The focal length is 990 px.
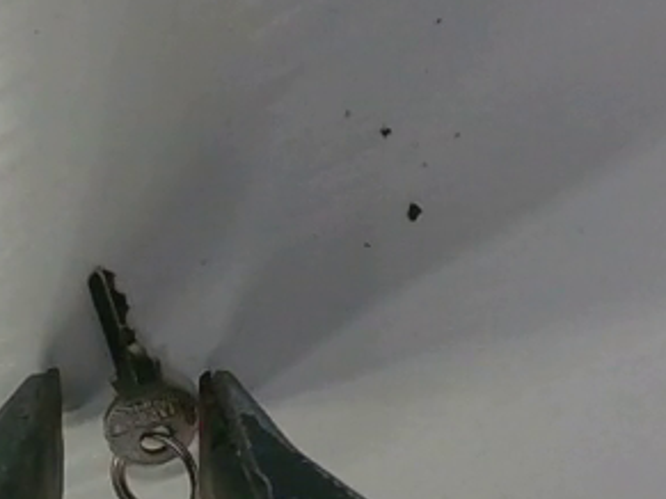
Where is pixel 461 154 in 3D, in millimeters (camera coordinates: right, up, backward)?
(16, 13, -138)

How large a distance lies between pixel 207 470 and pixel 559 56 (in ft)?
0.23

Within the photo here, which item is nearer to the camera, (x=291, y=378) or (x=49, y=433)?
(x=49, y=433)

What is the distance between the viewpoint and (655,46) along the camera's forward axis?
0.443 feet

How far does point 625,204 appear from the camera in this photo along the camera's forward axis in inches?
5.74

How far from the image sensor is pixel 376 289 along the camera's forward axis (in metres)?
0.15

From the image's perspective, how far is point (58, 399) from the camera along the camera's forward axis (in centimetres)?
12.8

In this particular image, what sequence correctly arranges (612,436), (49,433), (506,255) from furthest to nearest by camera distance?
(612,436) → (506,255) → (49,433)

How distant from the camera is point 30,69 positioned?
0.397 feet

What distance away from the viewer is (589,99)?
13.7cm

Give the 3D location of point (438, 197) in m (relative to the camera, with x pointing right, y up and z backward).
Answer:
(0.013, 0.007, -0.141)

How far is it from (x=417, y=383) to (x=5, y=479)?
0.250 ft

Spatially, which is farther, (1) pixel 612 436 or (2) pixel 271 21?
(1) pixel 612 436

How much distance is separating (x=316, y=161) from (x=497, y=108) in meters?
0.02

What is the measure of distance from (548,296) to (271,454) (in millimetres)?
59

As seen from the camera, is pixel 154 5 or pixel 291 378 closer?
pixel 154 5

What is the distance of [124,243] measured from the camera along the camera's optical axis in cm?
13.5

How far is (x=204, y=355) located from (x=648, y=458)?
0.247ft

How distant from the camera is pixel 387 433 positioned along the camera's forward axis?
160 millimetres

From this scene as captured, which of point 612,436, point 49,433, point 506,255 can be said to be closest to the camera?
point 49,433

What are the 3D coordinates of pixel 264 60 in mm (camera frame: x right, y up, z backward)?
(-9, 24, -126)

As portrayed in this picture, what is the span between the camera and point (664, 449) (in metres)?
0.17

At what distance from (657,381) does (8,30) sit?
0.11 metres
